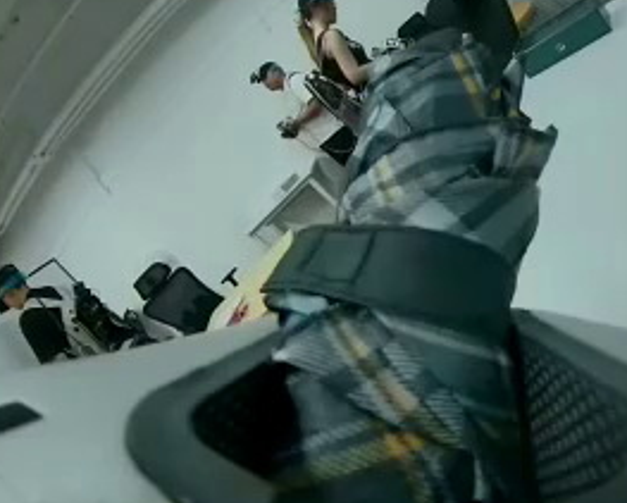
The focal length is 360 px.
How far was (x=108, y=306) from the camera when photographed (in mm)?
4079

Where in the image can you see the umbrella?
[425,199]

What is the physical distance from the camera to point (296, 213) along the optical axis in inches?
136.81

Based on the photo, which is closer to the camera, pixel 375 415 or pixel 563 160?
pixel 375 415

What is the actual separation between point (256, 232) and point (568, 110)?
302.7 cm

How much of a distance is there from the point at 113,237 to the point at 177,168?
42.02 inches

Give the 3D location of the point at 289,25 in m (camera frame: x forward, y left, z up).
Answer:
(2.776, 0.306, 1.900)

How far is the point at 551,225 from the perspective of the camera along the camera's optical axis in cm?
39.0

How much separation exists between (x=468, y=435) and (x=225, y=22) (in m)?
3.515

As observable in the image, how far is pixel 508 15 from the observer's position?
2.697ft

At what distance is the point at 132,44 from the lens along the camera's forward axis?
8.689 feet

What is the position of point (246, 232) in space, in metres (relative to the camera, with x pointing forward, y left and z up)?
(3.541, 0.619, 0.165)

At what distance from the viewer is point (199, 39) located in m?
2.931

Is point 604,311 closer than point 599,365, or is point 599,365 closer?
point 599,365

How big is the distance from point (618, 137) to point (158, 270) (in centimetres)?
304.3

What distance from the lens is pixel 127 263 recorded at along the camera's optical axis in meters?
3.858

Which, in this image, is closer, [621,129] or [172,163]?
[621,129]

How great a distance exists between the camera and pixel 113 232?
3.761 metres
